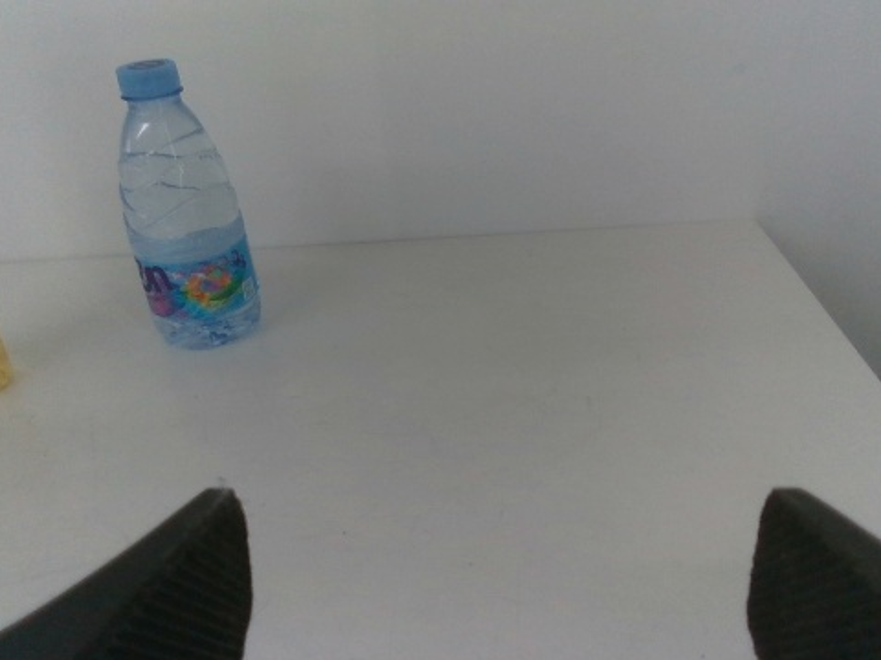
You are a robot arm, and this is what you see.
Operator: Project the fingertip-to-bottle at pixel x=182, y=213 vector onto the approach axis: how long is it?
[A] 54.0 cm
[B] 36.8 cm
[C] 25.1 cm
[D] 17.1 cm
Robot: B
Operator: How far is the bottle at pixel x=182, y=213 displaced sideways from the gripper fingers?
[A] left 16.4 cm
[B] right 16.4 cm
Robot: A
